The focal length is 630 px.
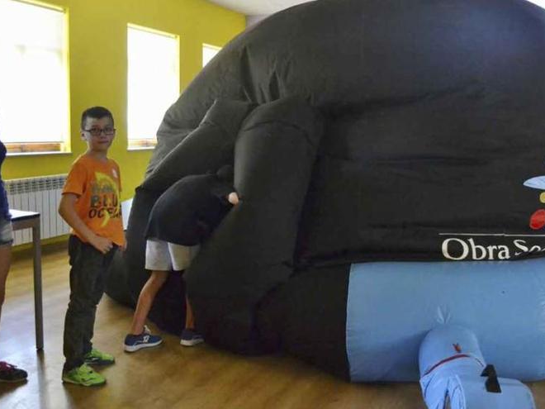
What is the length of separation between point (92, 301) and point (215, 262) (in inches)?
24.3

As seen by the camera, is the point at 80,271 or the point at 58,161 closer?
the point at 80,271

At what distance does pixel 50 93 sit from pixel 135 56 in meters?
1.52

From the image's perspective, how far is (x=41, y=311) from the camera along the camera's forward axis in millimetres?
3131

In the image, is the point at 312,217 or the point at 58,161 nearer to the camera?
the point at 312,217

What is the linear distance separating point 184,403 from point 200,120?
6.33ft

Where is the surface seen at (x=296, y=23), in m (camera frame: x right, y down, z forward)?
(0.14, -1.04, 3.59)

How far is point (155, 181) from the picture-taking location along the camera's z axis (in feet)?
11.9

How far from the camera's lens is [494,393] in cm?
212

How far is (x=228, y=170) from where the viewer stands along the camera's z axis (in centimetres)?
337

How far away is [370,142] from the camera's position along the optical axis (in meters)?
3.15

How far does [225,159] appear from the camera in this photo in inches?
137

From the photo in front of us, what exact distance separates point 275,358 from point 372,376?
0.55 m

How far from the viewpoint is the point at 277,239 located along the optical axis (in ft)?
9.81

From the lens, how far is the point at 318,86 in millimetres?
3320

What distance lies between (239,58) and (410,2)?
1052 mm

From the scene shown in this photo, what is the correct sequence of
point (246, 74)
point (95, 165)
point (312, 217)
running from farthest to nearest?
point (246, 74)
point (312, 217)
point (95, 165)

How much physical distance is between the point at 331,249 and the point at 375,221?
25cm

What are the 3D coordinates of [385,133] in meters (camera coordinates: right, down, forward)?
(0.56, -0.35, 3.14)

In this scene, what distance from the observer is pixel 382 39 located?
3.27 metres

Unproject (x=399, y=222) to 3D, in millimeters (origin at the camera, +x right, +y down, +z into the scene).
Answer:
(603, 86, 2986)

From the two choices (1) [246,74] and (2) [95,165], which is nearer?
(2) [95,165]

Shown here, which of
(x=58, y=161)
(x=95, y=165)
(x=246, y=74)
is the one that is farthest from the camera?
(x=58, y=161)
